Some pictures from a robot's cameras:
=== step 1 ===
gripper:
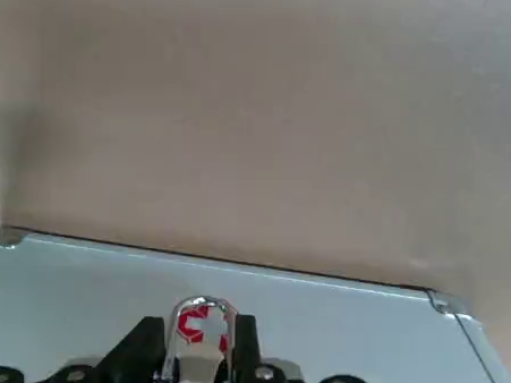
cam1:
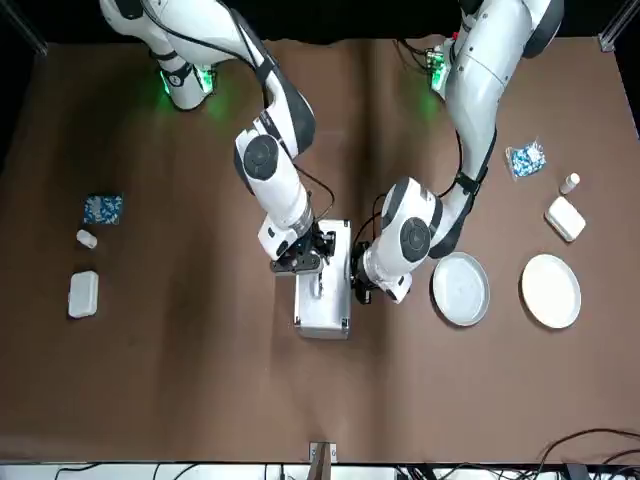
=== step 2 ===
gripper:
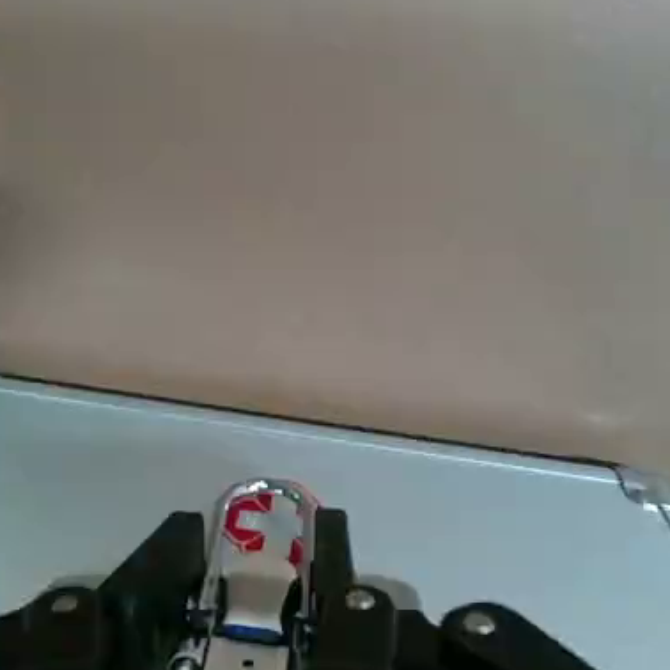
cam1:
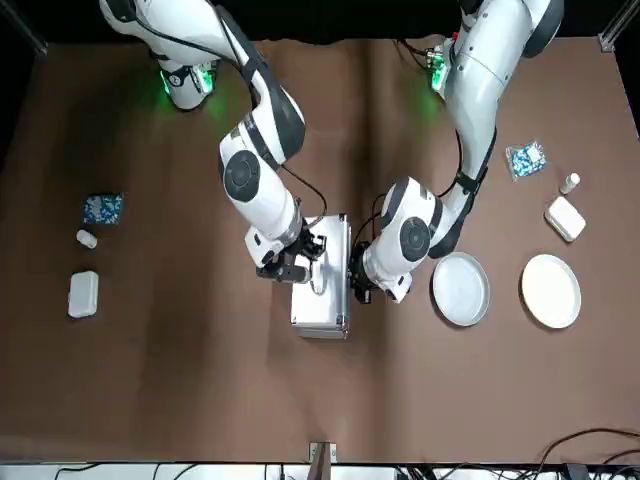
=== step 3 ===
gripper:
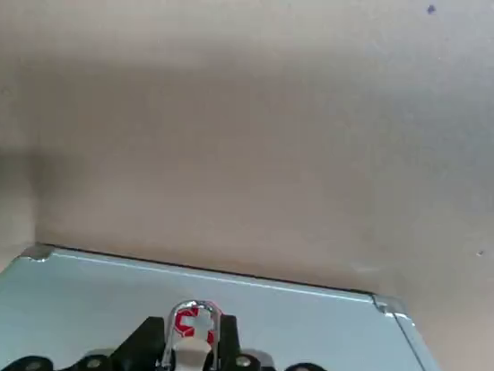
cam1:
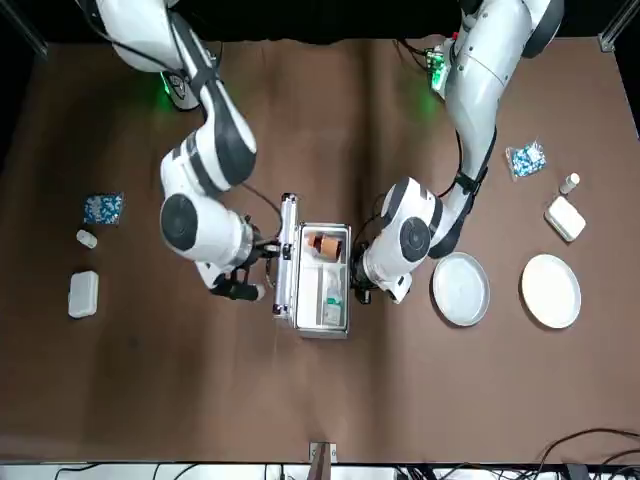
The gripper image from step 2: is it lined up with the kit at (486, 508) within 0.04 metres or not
no
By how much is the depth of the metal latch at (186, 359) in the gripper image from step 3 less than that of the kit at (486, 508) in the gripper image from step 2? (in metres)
0.053 metres
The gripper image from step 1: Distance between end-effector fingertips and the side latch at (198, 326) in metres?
0.012 metres
